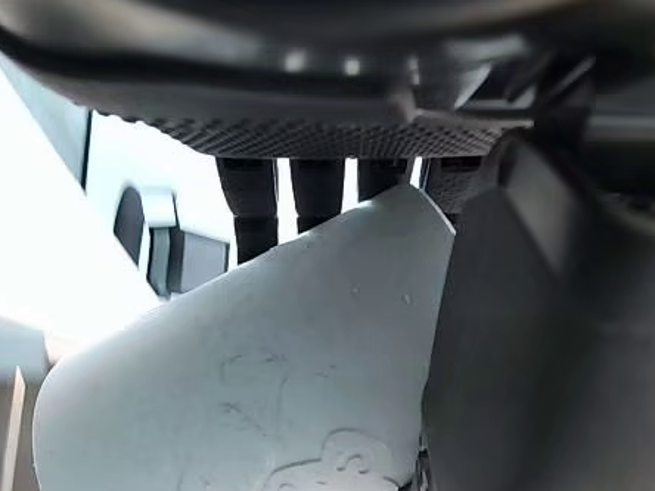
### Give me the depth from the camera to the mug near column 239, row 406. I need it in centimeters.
7.9 centimeters

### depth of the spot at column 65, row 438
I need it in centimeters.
8.5 centimeters

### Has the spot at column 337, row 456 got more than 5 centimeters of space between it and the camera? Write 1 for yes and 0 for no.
1

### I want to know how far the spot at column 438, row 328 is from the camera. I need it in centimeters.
7.0 centimeters

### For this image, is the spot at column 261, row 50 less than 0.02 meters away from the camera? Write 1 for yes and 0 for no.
0

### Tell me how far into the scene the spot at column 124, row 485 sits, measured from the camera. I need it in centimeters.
8.1 centimeters

